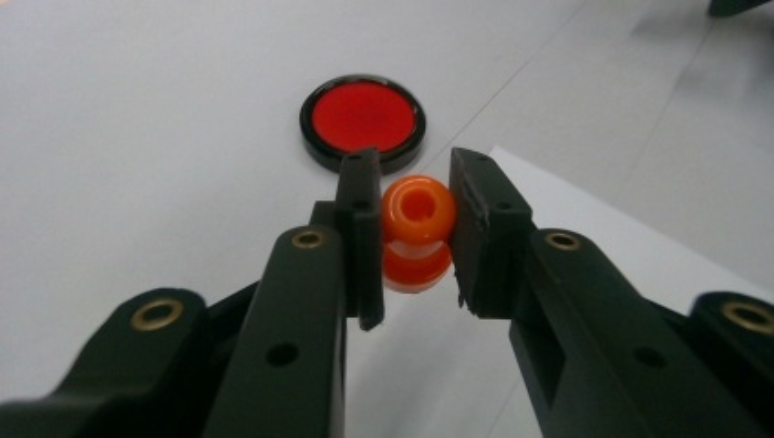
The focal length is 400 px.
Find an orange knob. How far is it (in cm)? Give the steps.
Location: (417, 201)
Opposite edges: (418, 176), (418, 291)
Span in pixels = 291 - 176 = 115 px
Actual span ≈ 3.1 cm
Depth = focal length * actual span / span in pixels = 400 * 3.1 / 115 = 10.8 cm
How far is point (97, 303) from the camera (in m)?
0.158
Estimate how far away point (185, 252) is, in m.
0.174
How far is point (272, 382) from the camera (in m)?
0.048
